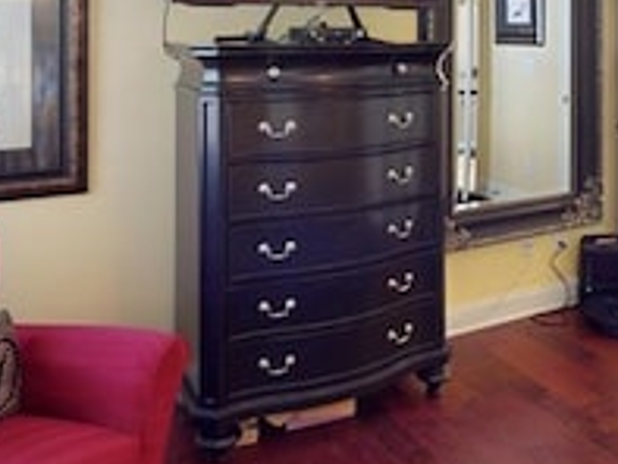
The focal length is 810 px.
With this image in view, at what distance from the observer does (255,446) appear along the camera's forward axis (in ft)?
9.64

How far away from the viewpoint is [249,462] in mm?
2852

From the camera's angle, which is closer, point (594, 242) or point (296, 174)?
point (296, 174)

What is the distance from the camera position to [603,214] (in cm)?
419

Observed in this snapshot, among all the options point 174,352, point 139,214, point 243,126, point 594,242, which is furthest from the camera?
point 594,242

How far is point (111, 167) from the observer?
309 centimetres

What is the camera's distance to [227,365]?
2.79 m

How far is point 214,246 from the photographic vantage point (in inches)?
107

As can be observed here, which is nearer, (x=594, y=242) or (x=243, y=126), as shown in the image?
(x=243, y=126)

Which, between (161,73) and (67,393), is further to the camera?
(161,73)

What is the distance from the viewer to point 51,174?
118 inches

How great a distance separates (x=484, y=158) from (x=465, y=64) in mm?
474

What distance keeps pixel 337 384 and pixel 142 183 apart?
3.37 feet

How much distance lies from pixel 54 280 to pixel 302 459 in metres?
1.07

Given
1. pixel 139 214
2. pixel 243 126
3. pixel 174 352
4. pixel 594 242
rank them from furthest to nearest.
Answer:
pixel 594 242
pixel 139 214
pixel 243 126
pixel 174 352

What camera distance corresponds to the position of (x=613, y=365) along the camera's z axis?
3.43 m

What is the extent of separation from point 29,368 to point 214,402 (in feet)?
2.36

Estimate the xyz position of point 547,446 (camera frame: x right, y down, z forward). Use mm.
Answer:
(829, 717, 2803)

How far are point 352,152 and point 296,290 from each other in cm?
50

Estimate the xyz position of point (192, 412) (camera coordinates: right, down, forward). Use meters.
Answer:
(-0.35, 0.57, 2.88)

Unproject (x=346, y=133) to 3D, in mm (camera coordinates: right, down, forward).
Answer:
(144, -352, 2797)

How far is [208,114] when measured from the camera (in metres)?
2.68

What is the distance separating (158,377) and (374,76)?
1274 mm
